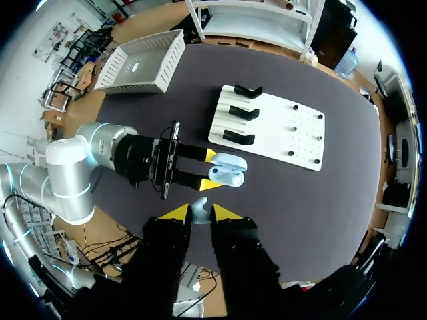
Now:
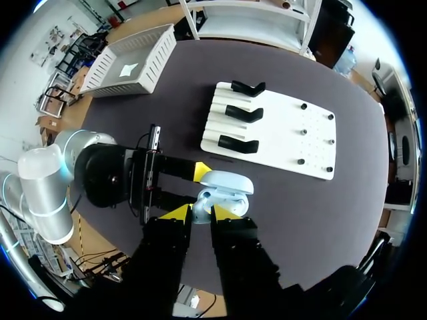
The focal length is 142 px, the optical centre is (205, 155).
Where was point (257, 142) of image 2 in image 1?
[253, 136]
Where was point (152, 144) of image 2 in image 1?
[174, 135]
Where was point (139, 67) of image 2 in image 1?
[154, 69]
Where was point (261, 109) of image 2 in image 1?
[258, 110]
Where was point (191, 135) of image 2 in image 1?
[200, 130]
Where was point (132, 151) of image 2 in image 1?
[158, 140]
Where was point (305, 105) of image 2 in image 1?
[296, 106]
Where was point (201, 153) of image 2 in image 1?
[208, 144]
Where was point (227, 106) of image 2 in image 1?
[230, 106]
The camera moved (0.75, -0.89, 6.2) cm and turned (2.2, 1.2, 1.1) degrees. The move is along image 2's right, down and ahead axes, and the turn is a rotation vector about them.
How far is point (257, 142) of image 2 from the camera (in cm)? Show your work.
In image 1: (253, 136)
Lens distortion: small
With the camera's turn undone = (253, 136) rotated by (-2.2, -1.2, -1.1) degrees = (249, 141)
Disparity in x = 249 - 257 = -8 px, too small to triangulate
Depth by eye ~ 21.4 cm
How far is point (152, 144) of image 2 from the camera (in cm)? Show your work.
In image 1: (174, 135)
Lens distortion: small
With the camera's turn undone = (174, 135) rotated by (-2.2, -1.2, -1.1) degrees = (171, 141)
Disparity in x = 171 - 152 = 19 px
Pixels from centre = 171 - 205 = -34 px
Depth = (focal length * move right - pixels from centre * move ahead) / disparity = (142 * 0.75 - (-34) * 6.2) / 19 = (106.5 - (-210.8)) / 19 = 317.3 / 19 = 16.7 cm
